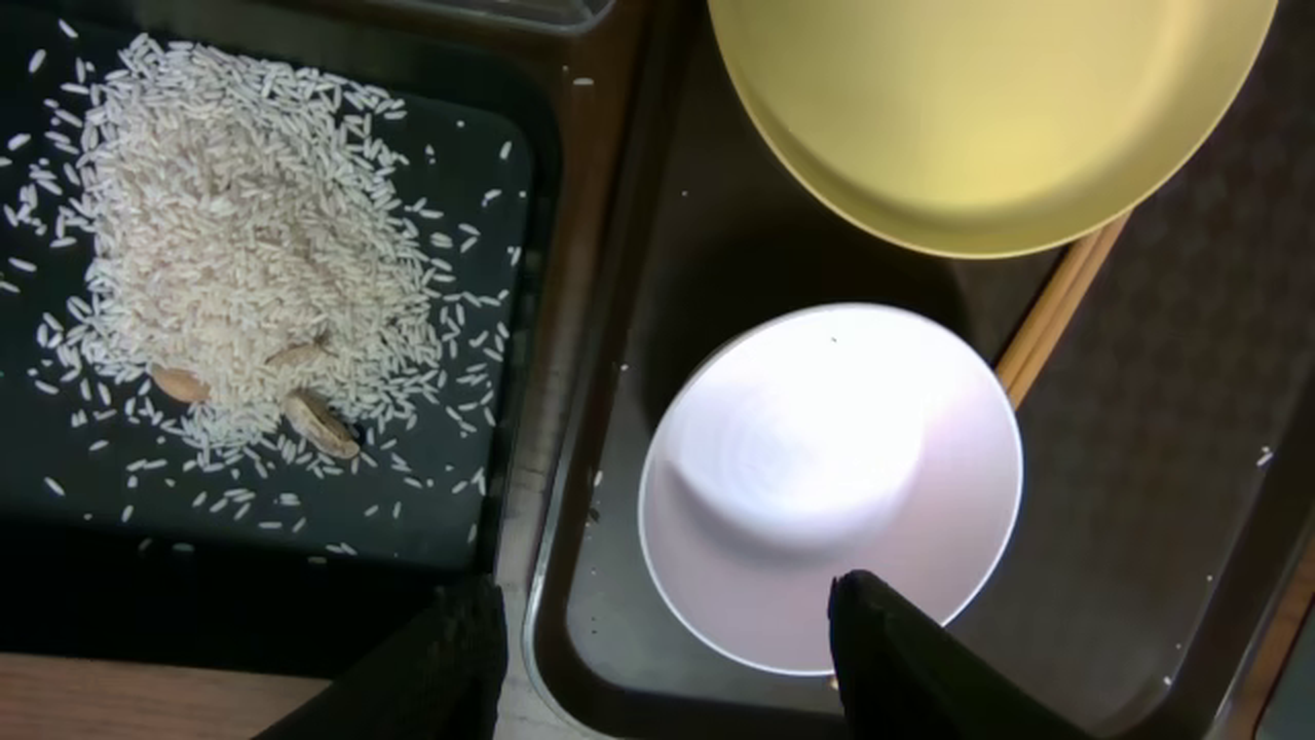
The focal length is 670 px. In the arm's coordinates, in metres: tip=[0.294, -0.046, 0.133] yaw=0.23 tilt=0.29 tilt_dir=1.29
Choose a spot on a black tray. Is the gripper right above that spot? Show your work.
Black tray: at (1112, 617)
Going straight down, the gripper lands at: (602, 387)
Offset right in the image ≈ 0.213 m
Offset up in the image ≈ -0.105 m
Image right, in the arm's axes = (cos(yaw), sin(yaw)) = (cos(0.23), sin(0.23)) = (0.974, 0.228)
Image up, in the arm's axes = (-sin(yaw), cos(yaw)) = (-0.228, 0.974)
Move = offset right × image right + offset up × image up = 0.213 × (0.974, 0.228) + (-0.105) × (-0.228, 0.974) = (0.231, -0.054) m
Target = tip + move = (0.294, -0.046) + (0.231, -0.054) = (0.525, -0.100) m
Distance to move = √(0.231² + (-0.054)²) = 0.237 m
Lined up (within 0.02 m)? 0.237 ≥ 0.02, so no
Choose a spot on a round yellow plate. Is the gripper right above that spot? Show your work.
Round yellow plate: at (979, 122)
Going straight down, the gripper lands at: (602, 387)
Offset right in the image ≈ 0.128 m
Offset up in the image ≈ 0.089 m
Image right, in the arm's axes = (cos(yaw), sin(yaw)) = (cos(0.23), sin(0.23)) = (0.974, 0.228)
Image up, in the arm's axes = (-sin(yaw), cos(yaw)) = (-0.228, 0.974)
Move = offset right × image right + offset up × image up = 0.128 × (0.974, 0.228) + 0.089 × (-0.228, 0.974) = (0.104, 0.116) m
Target = tip + move = (0.294, -0.046) + (0.104, 0.116) = (0.398, 0.070) m
Distance to move = √(0.104² + 0.116²) = 0.156 m
Lined up (within 0.02 m)? 0.156 ≥ 0.02, so no
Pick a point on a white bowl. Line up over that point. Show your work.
White bowl: at (833, 465)
Going straight down, the gripper lands at: (602, 387)
Offset right in the image ≈ 0.084 m
Offset up in the image ≈ -0.032 m
Image right, in the arm's axes = (cos(yaw), sin(yaw)) = (cos(0.23), sin(0.23)) = (0.974, 0.228)
Image up, in the arm's axes = (-sin(yaw), cos(yaw)) = (-0.228, 0.974)
Move = offset right × image right + offset up × image up = 0.084 × (0.974, 0.228) + (-0.032) × (-0.228, 0.974) = (0.089, -0.012) m
Target = tip + move = (0.294, -0.046) + (0.089, -0.012) = (0.383, -0.058) m
Distance to move = √(0.089² + (-0.012)²) = 0.090 m
Lined up before moving (within 0.02 m)? 0.090 ≥ 0.02, so no
